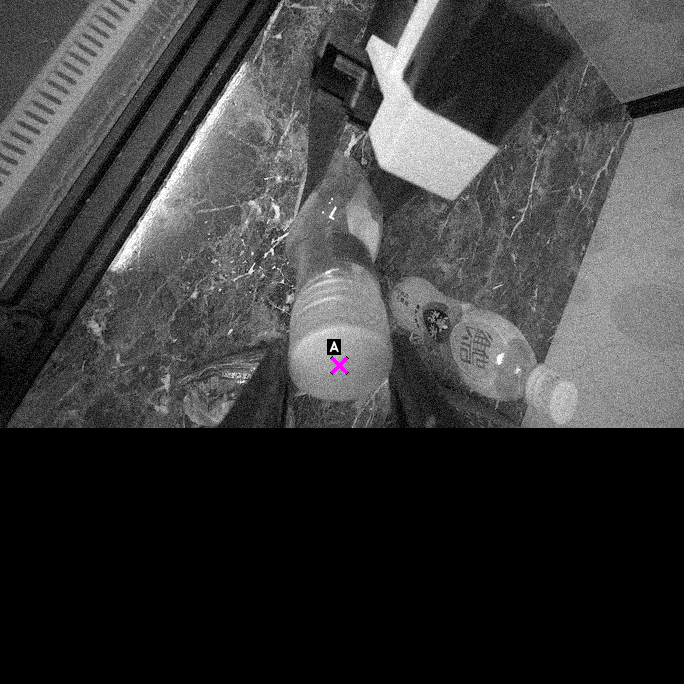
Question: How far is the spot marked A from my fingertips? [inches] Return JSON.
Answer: {"value_in": 0.4}

